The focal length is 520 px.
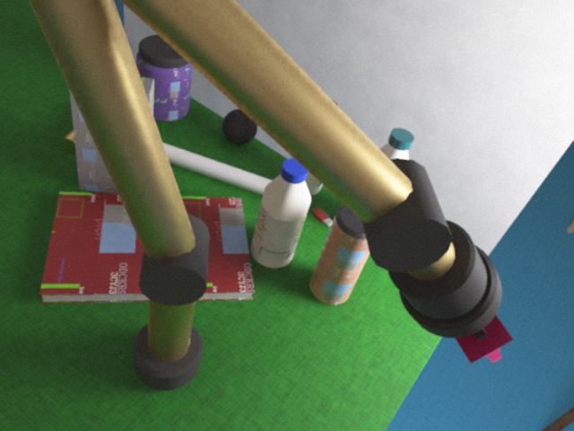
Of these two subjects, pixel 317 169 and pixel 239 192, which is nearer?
pixel 317 169

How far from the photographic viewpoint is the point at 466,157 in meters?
1.047

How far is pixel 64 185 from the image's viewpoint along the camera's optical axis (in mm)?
707

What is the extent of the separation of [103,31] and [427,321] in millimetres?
332

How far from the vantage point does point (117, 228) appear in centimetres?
65.3

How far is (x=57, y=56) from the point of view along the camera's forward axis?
287 mm

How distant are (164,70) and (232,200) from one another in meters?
0.229

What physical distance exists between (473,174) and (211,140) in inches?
21.56

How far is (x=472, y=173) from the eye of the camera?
3.469ft

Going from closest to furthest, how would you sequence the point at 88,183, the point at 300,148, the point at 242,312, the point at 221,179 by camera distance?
the point at 300,148 < the point at 242,312 < the point at 88,183 < the point at 221,179

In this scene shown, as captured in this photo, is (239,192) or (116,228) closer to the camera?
(116,228)

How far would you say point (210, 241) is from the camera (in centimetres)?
67.0

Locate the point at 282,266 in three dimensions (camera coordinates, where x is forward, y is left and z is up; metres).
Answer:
(0.685, 0.005, -0.067)

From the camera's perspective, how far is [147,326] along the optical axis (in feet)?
1.791

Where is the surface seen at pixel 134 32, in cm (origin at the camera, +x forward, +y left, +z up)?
(145.8, 42.8, 51.1)

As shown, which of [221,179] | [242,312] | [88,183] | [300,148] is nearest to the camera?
[300,148]

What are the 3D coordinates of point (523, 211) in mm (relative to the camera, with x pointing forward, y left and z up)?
(2367, -1074, 18)

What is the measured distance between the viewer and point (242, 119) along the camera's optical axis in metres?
0.805

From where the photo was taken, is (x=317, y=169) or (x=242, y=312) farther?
(x=242, y=312)

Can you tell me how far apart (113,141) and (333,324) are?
397 millimetres

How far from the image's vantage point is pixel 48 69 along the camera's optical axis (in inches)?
34.80

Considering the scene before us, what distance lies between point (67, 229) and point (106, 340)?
157mm

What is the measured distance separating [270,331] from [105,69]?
15.63 inches
